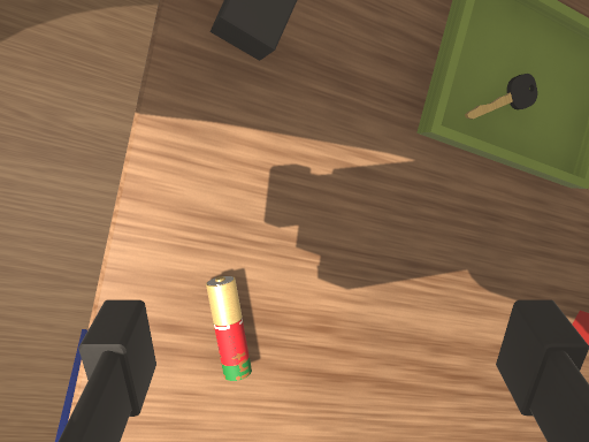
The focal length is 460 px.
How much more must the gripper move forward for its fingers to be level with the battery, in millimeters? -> 76 millimeters
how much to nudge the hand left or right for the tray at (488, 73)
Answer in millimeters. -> right 104 millimeters
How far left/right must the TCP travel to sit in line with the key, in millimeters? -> right 121 millimeters
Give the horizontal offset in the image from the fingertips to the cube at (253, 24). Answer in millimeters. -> left 26 millimeters
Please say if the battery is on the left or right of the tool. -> left
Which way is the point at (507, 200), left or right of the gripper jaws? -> right
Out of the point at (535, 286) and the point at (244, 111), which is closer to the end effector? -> the point at (244, 111)
